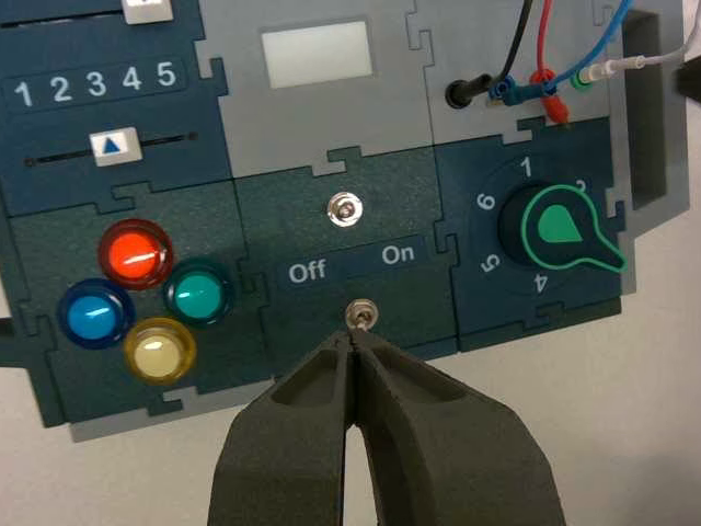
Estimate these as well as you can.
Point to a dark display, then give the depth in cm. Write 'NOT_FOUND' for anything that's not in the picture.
NOT_FOUND
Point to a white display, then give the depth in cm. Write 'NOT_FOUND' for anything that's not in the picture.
column 317, row 53, 21.5 centimeters
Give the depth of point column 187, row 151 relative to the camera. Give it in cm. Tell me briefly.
I'd estimate 20.7 centimeters.
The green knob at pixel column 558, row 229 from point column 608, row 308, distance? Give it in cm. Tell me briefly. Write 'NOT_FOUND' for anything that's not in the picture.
Around 7.1 centimeters.
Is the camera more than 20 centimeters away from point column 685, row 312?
Yes.
